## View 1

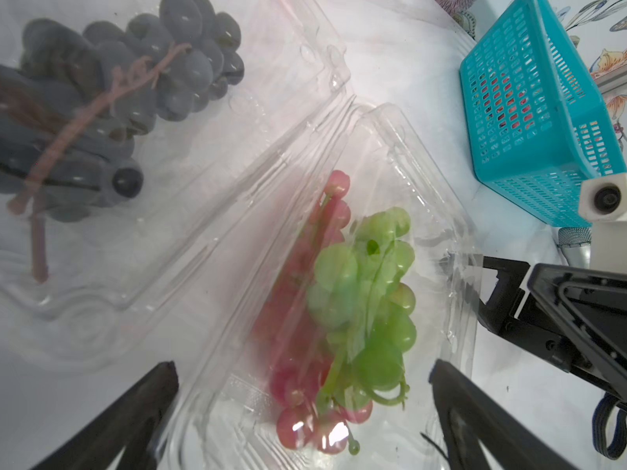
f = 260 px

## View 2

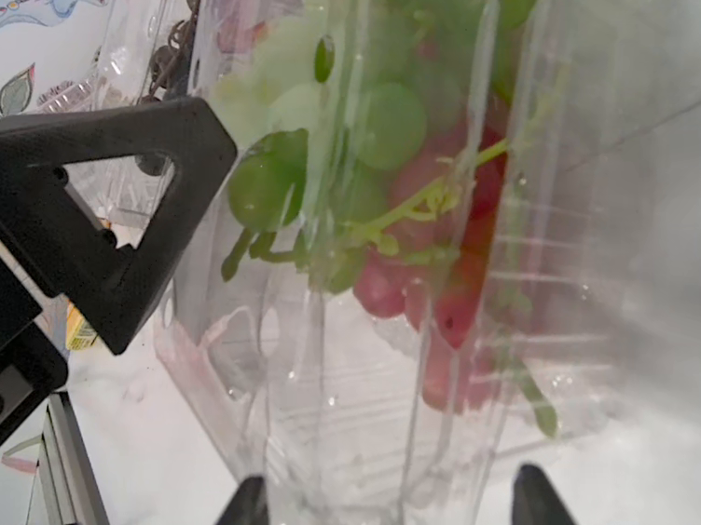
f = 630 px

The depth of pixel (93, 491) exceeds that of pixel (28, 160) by 0.394 metres.
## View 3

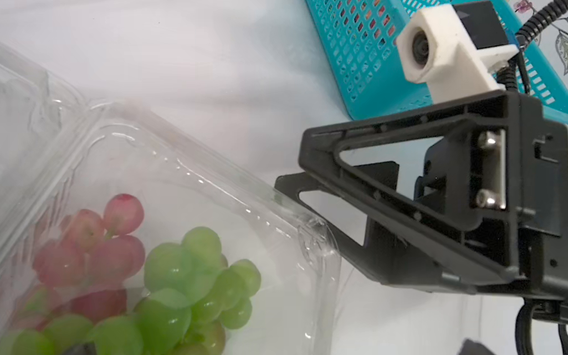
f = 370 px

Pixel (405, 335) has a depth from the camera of 0.278 metres.
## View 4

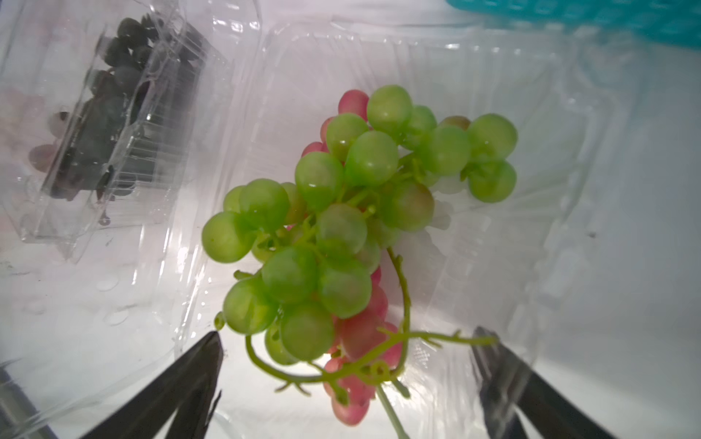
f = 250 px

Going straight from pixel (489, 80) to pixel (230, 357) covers 0.231 metres.
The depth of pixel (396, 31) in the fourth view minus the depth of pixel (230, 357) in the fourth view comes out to -0.032 metres.
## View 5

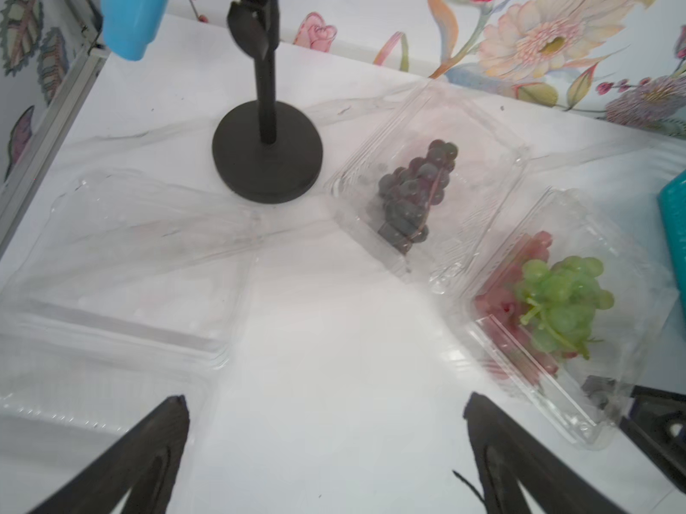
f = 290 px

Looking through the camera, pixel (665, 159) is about 0.416 metres away.
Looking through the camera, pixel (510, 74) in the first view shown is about 0.325 metres away.
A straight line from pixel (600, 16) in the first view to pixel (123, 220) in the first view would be 0.781 metres long.
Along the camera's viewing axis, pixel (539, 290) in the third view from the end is 0.141 metres out.
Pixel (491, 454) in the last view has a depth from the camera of 0.087 metres.
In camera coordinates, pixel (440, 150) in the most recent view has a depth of 0.282 metres.
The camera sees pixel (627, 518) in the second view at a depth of 0.140 metres.
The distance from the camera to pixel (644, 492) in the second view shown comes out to 0.137 metres.
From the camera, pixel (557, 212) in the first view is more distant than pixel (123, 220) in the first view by 0.293 metres.
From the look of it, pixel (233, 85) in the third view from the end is 0.292 metres from the camera.
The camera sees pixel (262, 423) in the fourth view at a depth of 0.166 metres.
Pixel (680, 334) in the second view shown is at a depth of 0.130 metres.
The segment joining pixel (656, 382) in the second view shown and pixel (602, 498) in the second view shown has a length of 0.029 metres.
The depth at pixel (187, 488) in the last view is 0.203 metres.
